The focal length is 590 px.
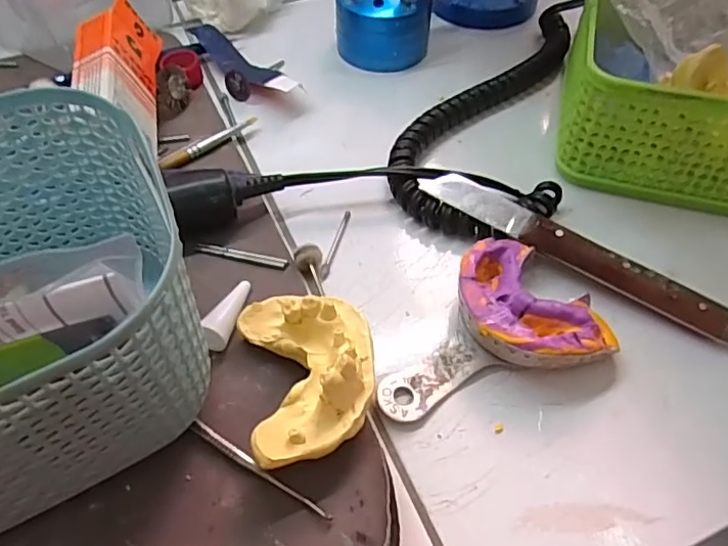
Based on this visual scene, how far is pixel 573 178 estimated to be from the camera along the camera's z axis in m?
0.305

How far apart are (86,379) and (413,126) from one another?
0.222 metres

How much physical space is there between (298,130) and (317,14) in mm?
124

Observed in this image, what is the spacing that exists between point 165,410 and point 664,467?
180 mm

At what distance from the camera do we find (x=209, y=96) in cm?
35.0

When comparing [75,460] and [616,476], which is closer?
[75,460]

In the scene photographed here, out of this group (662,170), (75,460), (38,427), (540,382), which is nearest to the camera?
(38,427)

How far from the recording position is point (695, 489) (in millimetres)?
214

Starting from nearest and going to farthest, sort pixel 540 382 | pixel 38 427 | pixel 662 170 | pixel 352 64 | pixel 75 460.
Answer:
pixel 38 427, pixel 75 460, pixel 540 382, pixel 662 170, pixel 352 64

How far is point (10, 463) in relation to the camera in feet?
0.522

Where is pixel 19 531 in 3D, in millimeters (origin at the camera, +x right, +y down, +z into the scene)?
(-117, 87, 200)

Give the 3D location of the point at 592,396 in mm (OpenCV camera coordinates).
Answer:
(92, 49, 237)

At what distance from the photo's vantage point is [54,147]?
0.725 feet

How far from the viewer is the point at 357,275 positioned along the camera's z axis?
273 millimetres

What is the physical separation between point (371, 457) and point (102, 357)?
106 millimetres

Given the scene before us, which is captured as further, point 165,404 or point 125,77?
point 125,77

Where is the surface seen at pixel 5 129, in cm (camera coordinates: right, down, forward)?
(-12.7, -5.1, 20.9)

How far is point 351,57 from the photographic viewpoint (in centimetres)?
37.2

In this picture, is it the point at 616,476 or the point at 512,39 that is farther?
the point at 512,39

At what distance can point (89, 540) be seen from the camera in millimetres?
199

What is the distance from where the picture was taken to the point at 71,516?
20.3 cm

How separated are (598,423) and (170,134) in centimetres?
25.8
